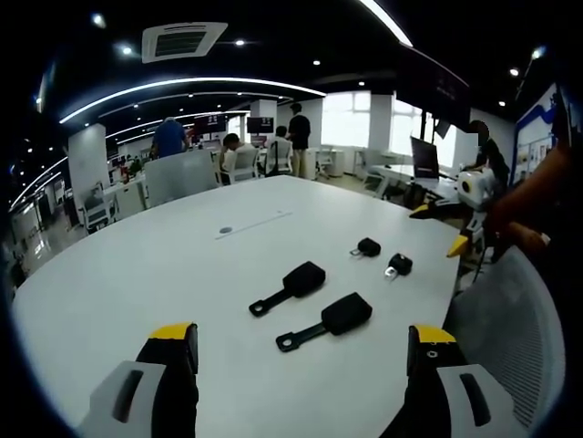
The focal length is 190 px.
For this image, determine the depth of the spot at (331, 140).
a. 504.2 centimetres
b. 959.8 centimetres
a
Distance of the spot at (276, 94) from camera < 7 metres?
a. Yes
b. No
a
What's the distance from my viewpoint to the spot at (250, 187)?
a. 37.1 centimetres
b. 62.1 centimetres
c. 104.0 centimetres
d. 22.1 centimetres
c
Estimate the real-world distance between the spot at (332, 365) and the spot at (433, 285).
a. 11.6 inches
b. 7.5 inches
a
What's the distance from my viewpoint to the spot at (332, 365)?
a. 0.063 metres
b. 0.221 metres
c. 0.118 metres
b
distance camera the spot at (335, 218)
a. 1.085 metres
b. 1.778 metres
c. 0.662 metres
c
